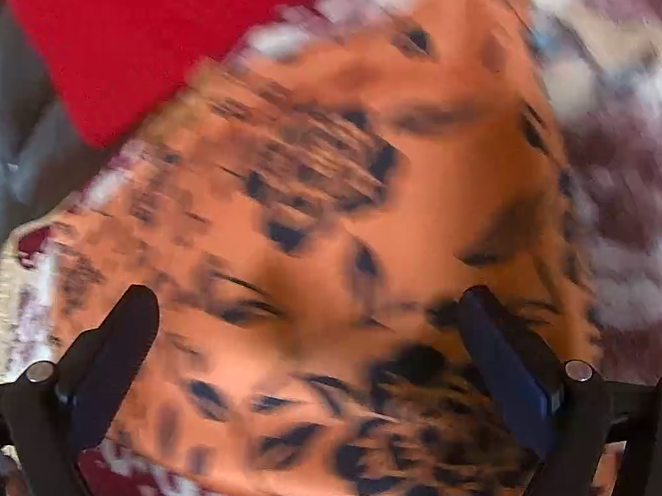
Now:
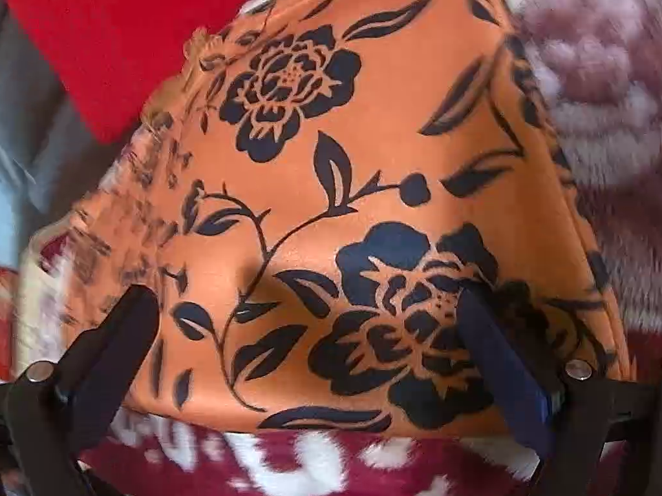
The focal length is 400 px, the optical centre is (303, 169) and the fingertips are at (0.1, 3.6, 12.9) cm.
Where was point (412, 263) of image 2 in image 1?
[432, 383]
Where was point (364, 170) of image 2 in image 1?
[395, 285]
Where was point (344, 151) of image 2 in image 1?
[377, 261]
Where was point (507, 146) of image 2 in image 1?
[544, 299]
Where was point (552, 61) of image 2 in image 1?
[593, 189]
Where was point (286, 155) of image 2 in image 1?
[316, 254]
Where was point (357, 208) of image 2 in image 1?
[385, 323]
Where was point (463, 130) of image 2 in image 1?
[502, 268]
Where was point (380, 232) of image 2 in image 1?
[405, 351]
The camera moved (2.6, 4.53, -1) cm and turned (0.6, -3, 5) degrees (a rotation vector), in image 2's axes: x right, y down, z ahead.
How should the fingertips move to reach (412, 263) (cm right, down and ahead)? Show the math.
In image 1: (432, 383)
Lens distortion: too large to triangulate
Depth ≈ 12.6 cm
Right of the camera ≈ 3.6 cm
Down from the camera ≈ 3.1 cm
Offset = (right, down, depth) - fingertips = (3.6, 3.1, 12.6) - (0.1, 3.6, 12.9) = (3.5, -0.5, -0.3) cm
Is that point where the fingertips would close? maybe
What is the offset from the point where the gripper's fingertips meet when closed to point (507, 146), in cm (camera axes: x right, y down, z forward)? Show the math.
In image 1: (544, 299)
Lens distortion: too large to triangulate
Depth ≈ 11.2 cm
Right of the camera ≈ 6.3 cm
Down from the camera ≈ -0.7 cm
Offset = (right, down, depth) - fingertips = (6.3, -0.7, 11.2) - (0.1, 3.6, 12.9) = (6.2, -4.3, -1.7) cm
Is that point where the fingertips would close? no
